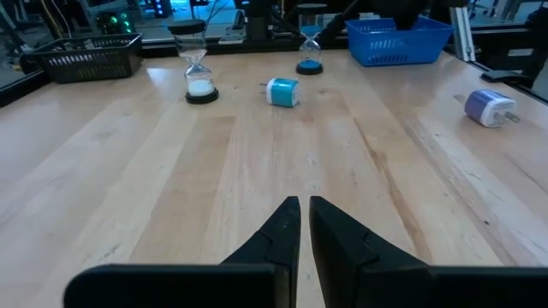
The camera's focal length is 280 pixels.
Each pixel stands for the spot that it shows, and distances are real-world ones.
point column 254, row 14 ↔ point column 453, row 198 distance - 49.6 centimeters.
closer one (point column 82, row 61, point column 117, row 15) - Point column 82, row 61.
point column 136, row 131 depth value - 32.1 centimeters.
